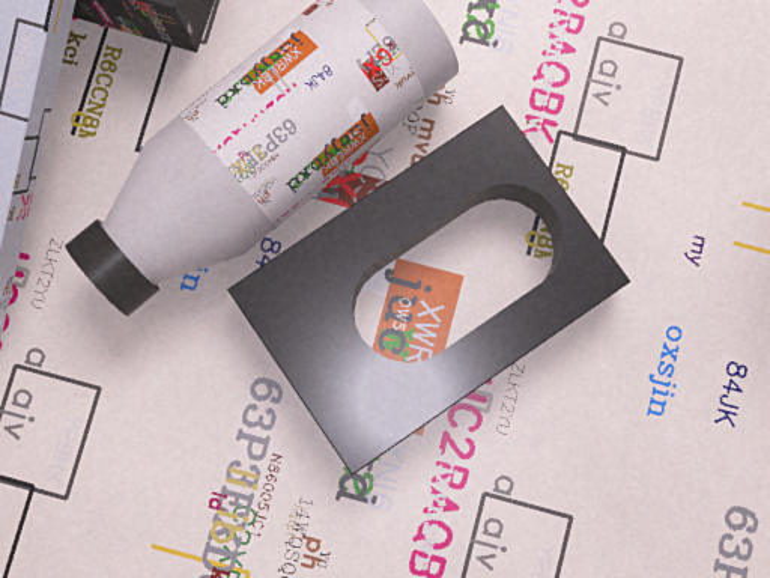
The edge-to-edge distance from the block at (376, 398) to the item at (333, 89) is 7 millimeters.
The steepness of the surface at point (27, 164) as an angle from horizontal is 90°.
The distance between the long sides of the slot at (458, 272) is 36 millimeters.
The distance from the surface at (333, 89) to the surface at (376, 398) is 97 millimeters.
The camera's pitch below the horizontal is 82°.
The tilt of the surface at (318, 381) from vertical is 90°.
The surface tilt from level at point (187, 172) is 3°.
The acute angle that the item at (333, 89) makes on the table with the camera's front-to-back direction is 50°.
